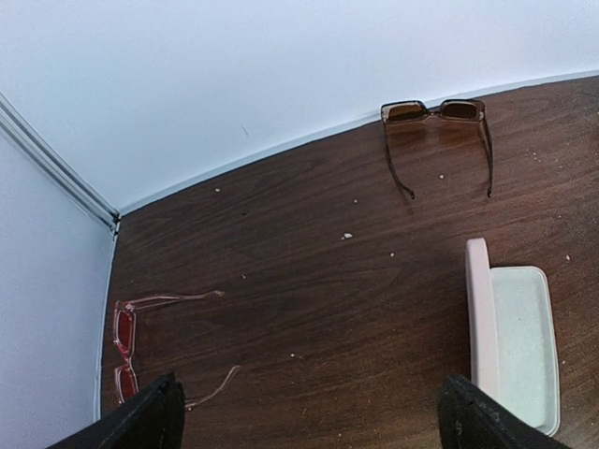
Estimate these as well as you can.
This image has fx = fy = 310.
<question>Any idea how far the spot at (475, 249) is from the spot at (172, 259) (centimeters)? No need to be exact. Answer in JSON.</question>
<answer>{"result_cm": 36}</answer>
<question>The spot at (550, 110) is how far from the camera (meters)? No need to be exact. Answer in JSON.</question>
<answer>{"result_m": 0.37}</answer>
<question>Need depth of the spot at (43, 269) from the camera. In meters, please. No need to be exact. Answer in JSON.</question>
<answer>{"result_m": 0.35}</answer>
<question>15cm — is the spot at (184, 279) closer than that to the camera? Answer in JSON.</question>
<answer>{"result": false}</answer>
